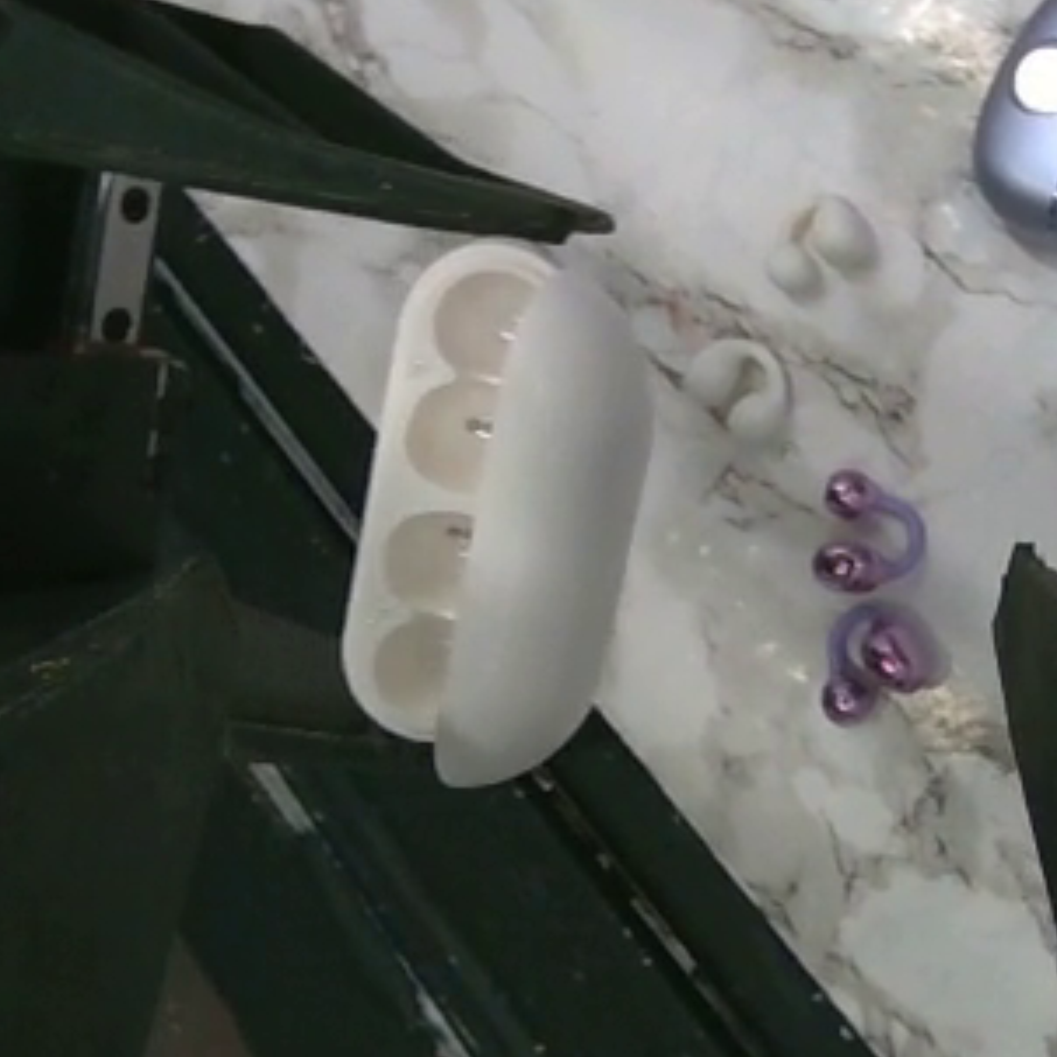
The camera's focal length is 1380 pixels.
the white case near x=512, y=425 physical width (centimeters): 3.3
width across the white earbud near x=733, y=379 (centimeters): 2.8
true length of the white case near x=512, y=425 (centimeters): 6.9
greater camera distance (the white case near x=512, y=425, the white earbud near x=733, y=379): white earbud
